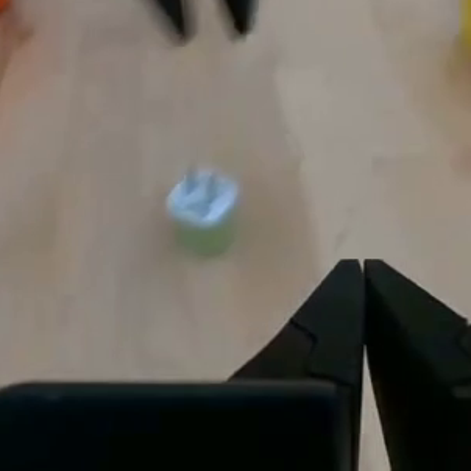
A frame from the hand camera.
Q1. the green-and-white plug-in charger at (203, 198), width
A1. Just about 3.3 centimeters.

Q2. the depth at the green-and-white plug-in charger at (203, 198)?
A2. It's about 25.9 centimeters away.

